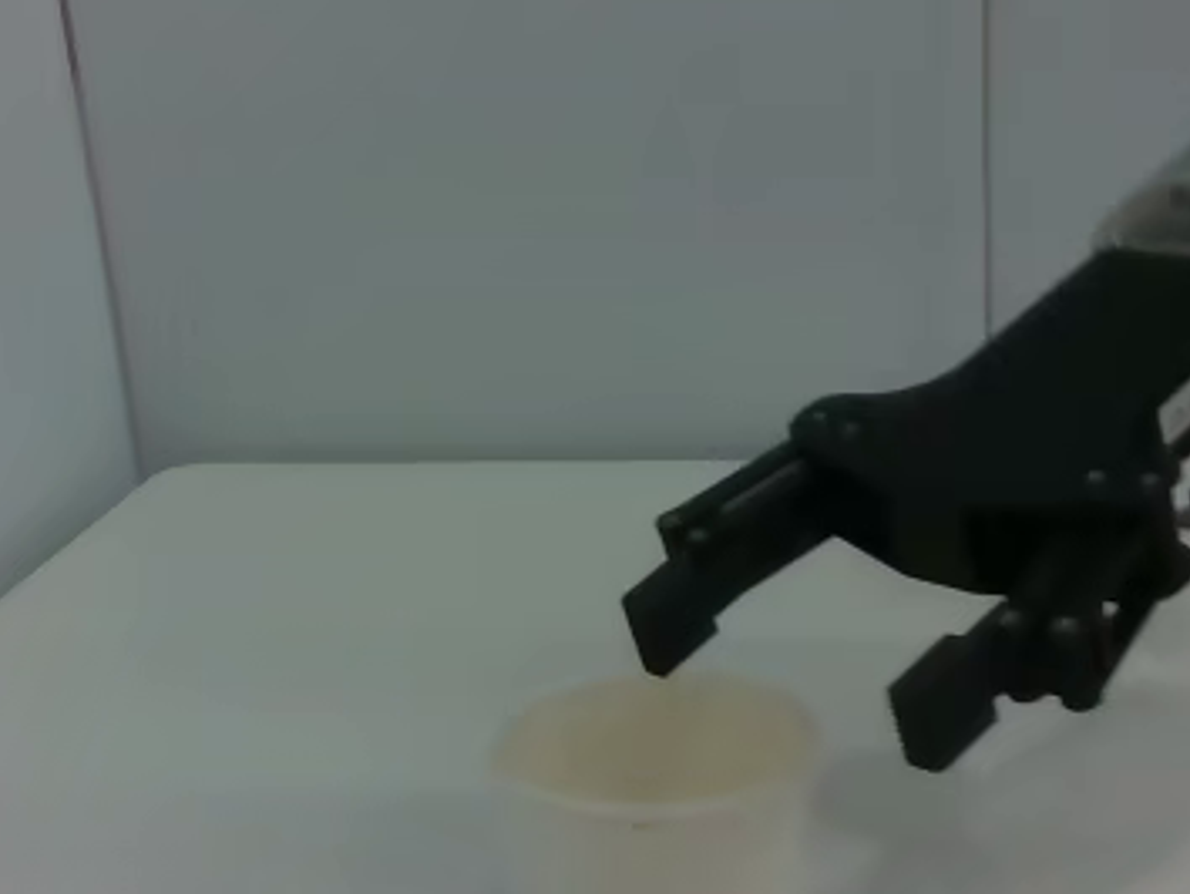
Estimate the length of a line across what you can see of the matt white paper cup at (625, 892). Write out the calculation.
True size ~ 5.9 cm
Edge pixels: (522, 892), (798, 892)
Size in pixels = 798 - 522 = 276 px
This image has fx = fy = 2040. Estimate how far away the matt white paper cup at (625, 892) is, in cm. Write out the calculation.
Distance = focal length * true size / size in pixels = 2040 * 5.9 / 276 = 43.6 cm
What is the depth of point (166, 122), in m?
0.906
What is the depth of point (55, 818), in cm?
62.1
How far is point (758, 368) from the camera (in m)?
0.881
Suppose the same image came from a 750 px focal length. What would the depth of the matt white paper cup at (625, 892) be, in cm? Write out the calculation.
Distance = focal length * true size / size in pixels = 750 * 5.9 / 276 = 16.0 cm
